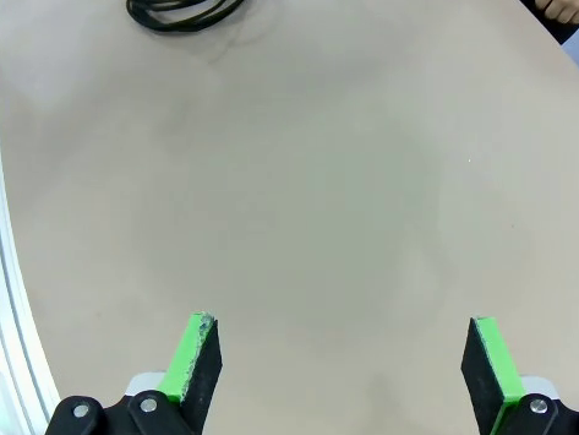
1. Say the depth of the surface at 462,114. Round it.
Its depth is about 0.38 m.
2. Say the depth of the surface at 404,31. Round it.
Its depth is about 0.41 m.
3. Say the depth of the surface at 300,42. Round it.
Its depth is about 0.40 m.
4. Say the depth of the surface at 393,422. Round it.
Its depth is about 0.29 m.
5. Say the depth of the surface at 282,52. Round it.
Its depth is about 0.40 m.
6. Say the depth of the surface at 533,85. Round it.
Its depth is about 0.39 m.
